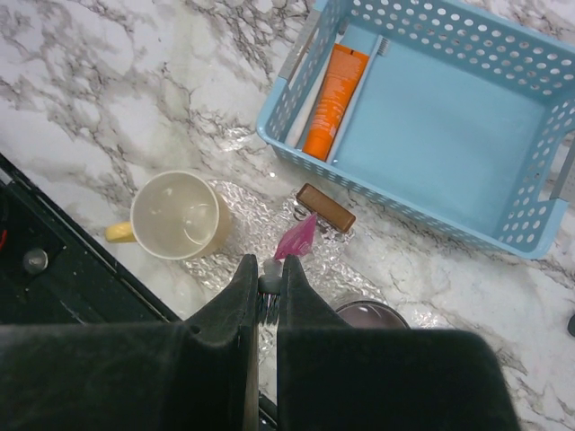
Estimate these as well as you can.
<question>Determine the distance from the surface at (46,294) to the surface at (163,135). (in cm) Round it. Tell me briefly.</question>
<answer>The straight-line distance between the surface at (46,294) and the surface at (163,135) is 24 cm.</answer>
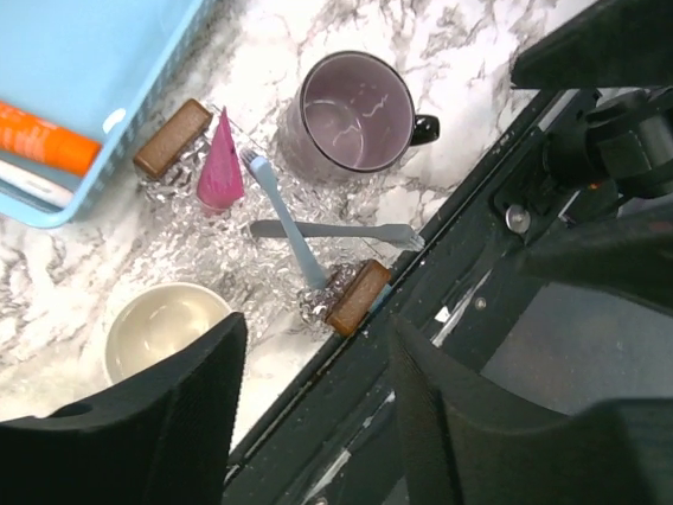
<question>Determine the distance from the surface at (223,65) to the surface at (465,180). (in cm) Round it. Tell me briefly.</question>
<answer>The straight-line distance between the surface at (223,65) and the surface at (465,180) is 25 cm.</answer>
